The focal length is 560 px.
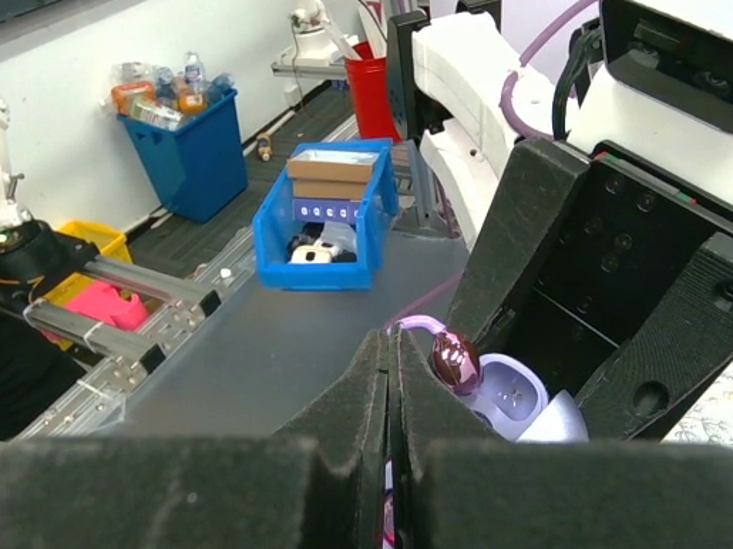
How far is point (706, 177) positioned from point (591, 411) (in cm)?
7.3

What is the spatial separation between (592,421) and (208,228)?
232.8cm

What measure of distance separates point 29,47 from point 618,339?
2221 mm

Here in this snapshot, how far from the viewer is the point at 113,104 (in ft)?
7.096

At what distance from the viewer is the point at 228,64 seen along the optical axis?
8.552ft

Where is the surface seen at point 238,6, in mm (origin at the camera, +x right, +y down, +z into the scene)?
(-587, -1234, 2578)

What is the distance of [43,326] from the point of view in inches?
32.05

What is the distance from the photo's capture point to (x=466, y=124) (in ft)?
1.306

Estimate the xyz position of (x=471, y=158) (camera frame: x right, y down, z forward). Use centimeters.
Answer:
(9.0, -9.9, 47.4)

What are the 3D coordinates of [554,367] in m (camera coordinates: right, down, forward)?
(0.065, 0.032, 0.191)

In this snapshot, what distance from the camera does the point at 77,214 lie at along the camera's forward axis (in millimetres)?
2152

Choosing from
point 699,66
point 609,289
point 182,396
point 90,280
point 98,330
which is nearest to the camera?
point 699,66

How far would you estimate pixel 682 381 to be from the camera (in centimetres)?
13.8

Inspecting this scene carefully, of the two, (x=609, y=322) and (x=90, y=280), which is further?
(x=90, y=280)

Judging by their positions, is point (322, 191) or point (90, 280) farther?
point (90, 280)

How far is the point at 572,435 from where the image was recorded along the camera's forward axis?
5.04 inches

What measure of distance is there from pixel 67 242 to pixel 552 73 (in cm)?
75.0

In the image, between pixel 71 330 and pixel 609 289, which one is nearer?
pixel 609 289

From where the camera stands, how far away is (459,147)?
18.73 inches

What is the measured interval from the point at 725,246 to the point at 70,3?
2.326 m

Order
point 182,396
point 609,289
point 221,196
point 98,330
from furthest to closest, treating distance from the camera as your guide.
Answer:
point 221,196, point 98,330, point 182,396, point 609,289

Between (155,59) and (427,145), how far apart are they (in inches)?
84.27

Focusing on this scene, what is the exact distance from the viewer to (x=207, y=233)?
2314 millimetres
